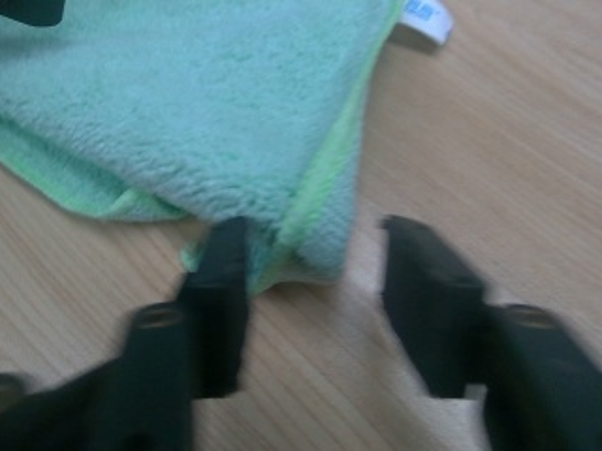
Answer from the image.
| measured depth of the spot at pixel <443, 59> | 17.2 centimeters |
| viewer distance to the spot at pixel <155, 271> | 14.6 centimeters |
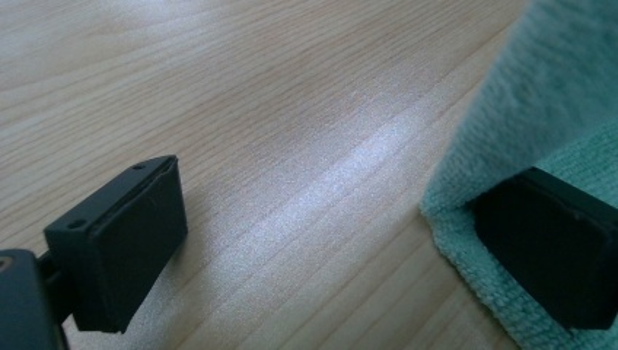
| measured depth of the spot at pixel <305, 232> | 9.7 centimeters |
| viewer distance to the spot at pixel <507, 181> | 7.6 centimeters |
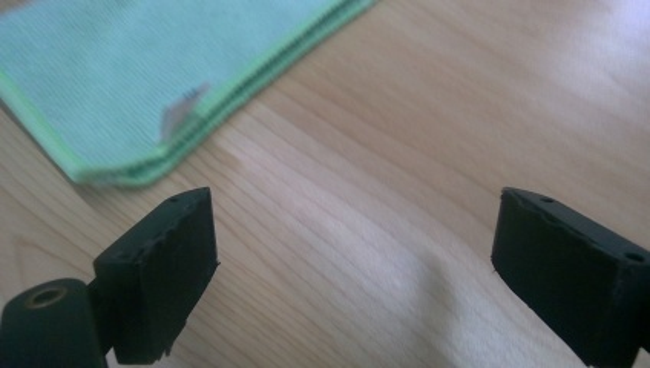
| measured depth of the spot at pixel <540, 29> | 18.3 centimeters |
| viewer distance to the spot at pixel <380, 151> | 14.9 centimeters |
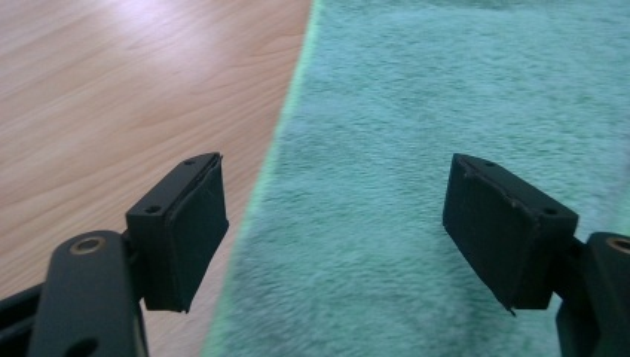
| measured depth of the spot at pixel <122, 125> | 15.9 centimeters |
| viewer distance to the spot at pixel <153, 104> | 16.4 centimeters |
